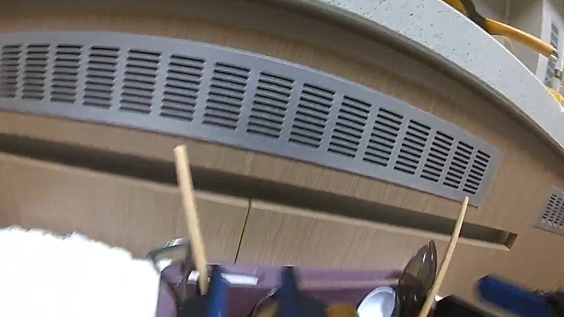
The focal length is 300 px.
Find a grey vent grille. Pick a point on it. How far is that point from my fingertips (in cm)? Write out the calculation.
Where the fingertips would meet: at (248, 271), depth ≈ 13.1 cm
Grey vent grille: at (239, 100), depth ≈ 23.7 cm
Ahead = object depth - fingertip depth = 23.7 - 13.1 = 10.6 cm
Right of the fingertips ≈ -0.8 cm
Down from the fingertips ≈ -11.2 cm
Straight-line distance = √(ahead² + right² + down²) = √(10.6² + (-0.8)² + (-11.2)²) = 15.4 cm
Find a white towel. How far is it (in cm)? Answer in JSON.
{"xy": [31, 303], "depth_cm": 19.8}
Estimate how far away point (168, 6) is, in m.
0.200
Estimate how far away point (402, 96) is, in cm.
24.0
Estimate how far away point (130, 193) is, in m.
0.268
